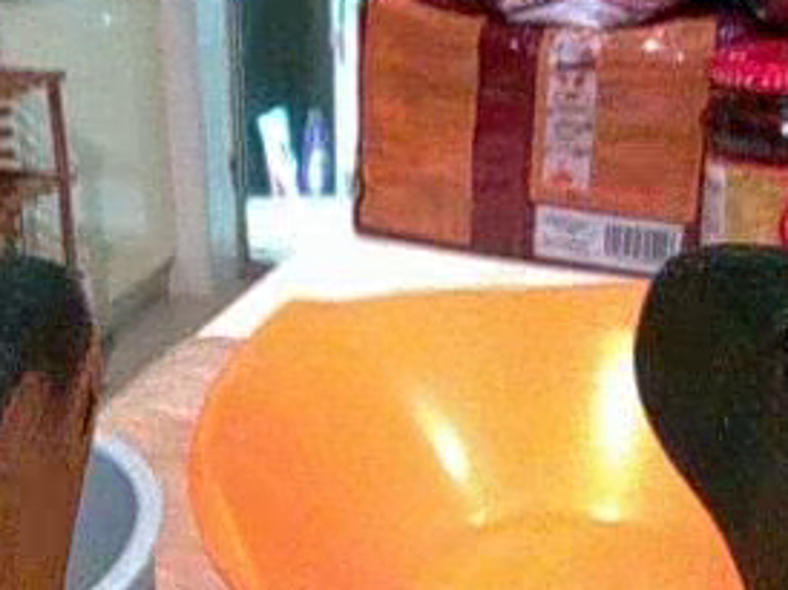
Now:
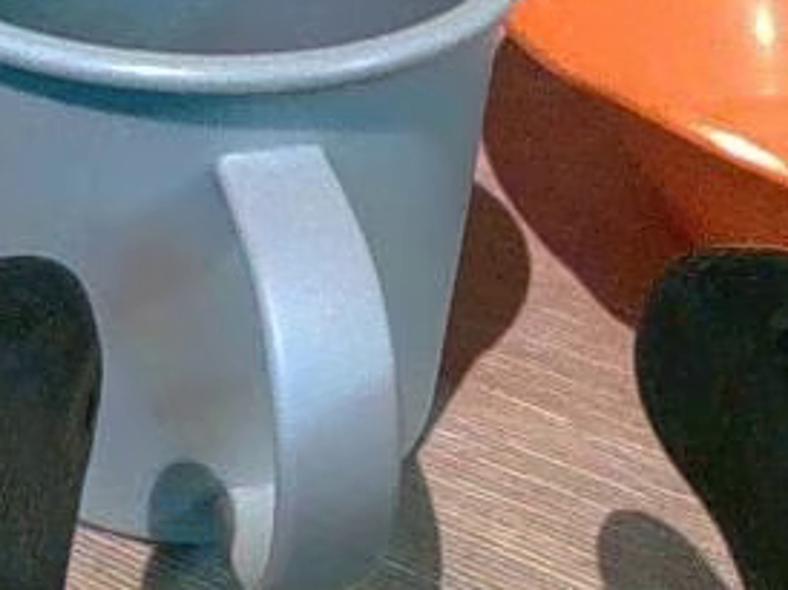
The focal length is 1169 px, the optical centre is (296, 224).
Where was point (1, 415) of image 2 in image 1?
on the gripper
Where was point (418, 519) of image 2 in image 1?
out of view
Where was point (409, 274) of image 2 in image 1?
out of view
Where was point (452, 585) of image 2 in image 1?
out of view
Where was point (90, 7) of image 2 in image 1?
out of view
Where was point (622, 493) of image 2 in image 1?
out of view
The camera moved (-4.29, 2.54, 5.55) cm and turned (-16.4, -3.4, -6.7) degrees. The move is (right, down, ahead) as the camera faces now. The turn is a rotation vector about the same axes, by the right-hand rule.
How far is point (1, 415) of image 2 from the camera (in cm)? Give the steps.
Same point in image 1: it moves with the camera, so can't triangulate
Estimated depth ≈ 7.5 cm
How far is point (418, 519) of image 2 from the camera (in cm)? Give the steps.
Same point in image 1: out of view, so can't triangulate
Estimated depth ≈ 17.4 cm
